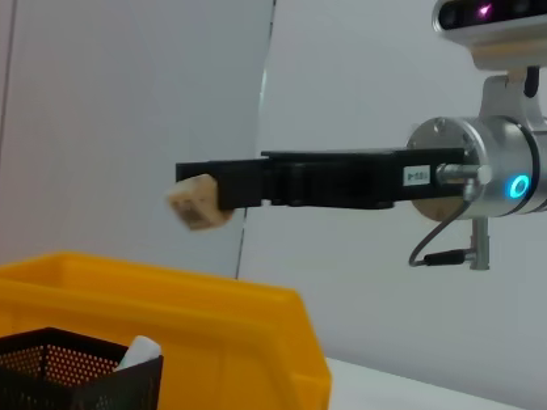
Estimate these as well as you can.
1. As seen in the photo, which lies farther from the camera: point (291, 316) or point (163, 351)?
Point (291, 316) lies farther out.
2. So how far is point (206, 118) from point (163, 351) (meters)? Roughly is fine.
I'd say 0.44 m.
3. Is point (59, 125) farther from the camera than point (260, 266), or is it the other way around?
Point (260, 266), by depth.
